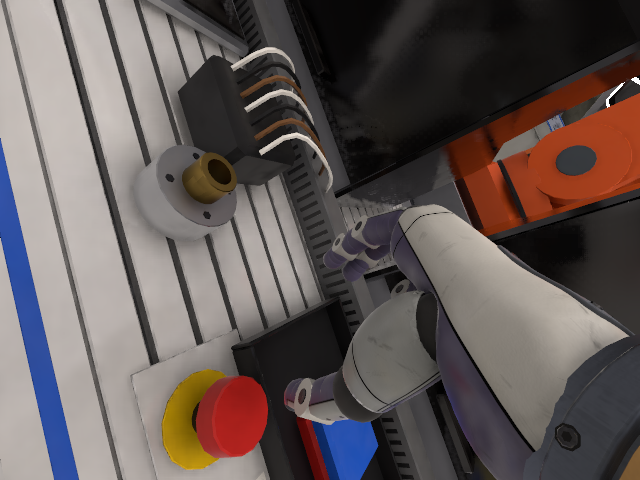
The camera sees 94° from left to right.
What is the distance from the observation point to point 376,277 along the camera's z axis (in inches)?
15.38

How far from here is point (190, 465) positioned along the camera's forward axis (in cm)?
16.4

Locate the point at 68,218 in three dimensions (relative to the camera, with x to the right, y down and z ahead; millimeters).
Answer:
(-135, -12, 160)

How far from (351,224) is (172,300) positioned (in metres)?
0.298

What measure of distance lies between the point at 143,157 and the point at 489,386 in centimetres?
24.3

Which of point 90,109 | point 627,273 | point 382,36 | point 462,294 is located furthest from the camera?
point 382,36

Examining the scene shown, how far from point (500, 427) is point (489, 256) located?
0.048 metres

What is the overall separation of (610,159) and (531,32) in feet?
1.436

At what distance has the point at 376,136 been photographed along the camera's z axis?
13.46 inches

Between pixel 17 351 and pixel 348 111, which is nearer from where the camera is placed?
pixel 17 351

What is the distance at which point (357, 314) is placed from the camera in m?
0.306

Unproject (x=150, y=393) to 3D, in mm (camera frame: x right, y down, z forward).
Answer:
(-91, 83, 162)

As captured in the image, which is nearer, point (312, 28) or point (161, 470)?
point (161, 470)

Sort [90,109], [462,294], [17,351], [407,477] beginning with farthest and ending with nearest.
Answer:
[407,477] > [90,109] > [17,351] > [462,294]

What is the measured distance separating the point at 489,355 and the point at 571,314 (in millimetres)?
20

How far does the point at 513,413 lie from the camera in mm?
61

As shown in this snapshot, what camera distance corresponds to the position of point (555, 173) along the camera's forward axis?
583 mm

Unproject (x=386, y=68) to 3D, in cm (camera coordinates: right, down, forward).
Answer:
(7.3, -18.9, 33.0)

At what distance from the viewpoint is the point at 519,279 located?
3.15 inches

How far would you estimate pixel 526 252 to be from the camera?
27.7cm

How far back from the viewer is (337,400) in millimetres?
116

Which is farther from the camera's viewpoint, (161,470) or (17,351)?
(161,470)
